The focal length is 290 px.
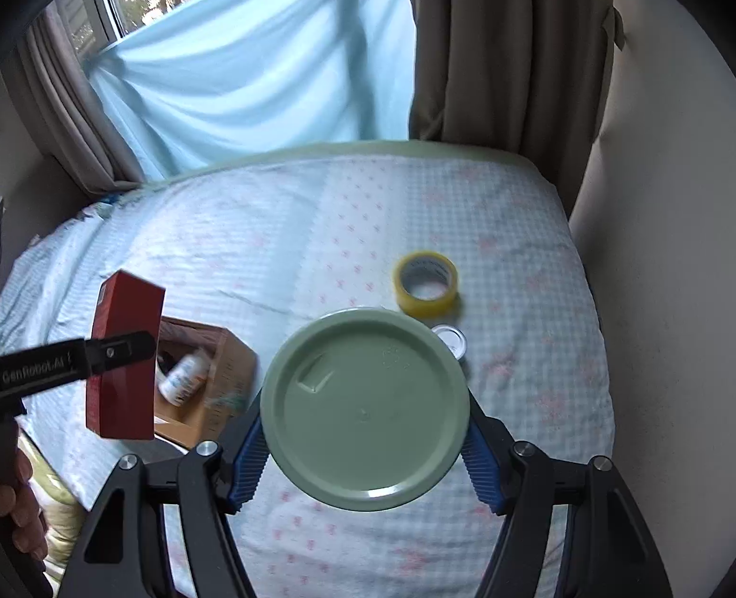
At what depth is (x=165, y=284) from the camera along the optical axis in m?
0.525

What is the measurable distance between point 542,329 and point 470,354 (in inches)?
4.80

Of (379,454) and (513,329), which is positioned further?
(513,329)

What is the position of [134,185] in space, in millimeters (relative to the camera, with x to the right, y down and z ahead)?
(-1007, -512, 894)

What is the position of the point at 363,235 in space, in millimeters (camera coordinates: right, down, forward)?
(-8, -112, 504)

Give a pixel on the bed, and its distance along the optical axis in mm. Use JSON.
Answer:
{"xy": [529, 285], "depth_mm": 413}

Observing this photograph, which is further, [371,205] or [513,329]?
[371,205]

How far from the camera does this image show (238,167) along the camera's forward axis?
0.698m

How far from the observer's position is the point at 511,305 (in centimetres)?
39.9

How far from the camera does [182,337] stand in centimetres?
40.5

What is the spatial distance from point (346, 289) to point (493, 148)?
539mm

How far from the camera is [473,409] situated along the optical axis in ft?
0.293

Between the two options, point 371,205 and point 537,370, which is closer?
point 537,370

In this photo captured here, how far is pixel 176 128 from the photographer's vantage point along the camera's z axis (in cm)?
82.8

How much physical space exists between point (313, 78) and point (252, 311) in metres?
0.733

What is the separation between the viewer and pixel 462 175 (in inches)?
21.70

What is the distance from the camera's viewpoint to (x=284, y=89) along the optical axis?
727mm

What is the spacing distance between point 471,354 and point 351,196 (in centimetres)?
38.0

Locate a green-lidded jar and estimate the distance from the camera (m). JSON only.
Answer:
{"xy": [365, 409], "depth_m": 0.085}
